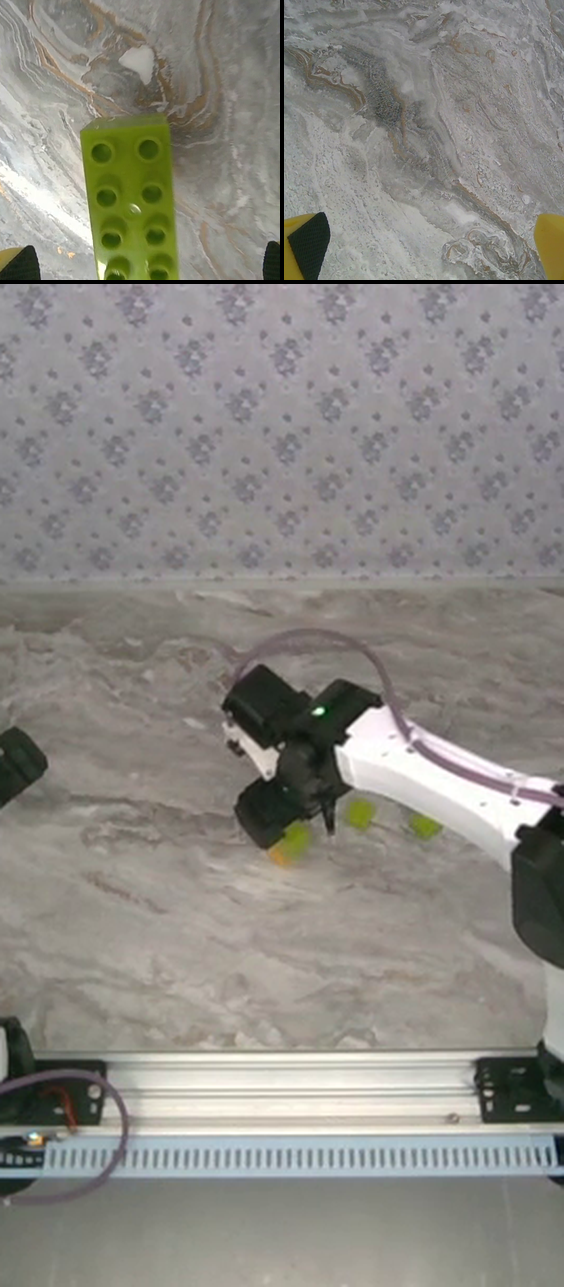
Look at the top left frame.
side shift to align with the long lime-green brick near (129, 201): left 7 millimetres
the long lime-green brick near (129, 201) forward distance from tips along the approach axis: 26 millimetres
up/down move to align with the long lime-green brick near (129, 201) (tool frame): up 2 millimetres
